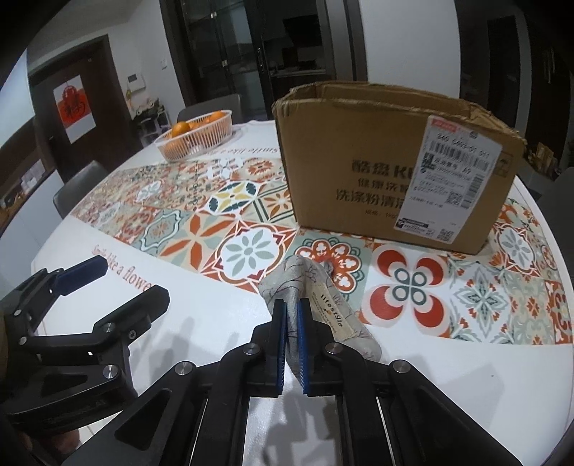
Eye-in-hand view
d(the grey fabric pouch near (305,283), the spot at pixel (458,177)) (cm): 16.2
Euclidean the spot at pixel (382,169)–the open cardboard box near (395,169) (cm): 1.1
